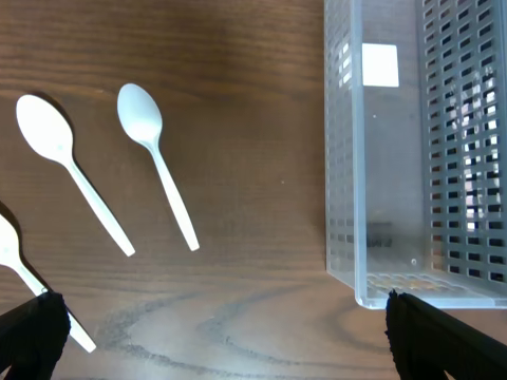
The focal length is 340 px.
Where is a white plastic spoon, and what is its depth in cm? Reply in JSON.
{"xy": [43, 126], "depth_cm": 30.4}
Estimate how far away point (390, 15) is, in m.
0.357
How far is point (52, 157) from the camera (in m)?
0.307
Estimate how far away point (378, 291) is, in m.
0.253
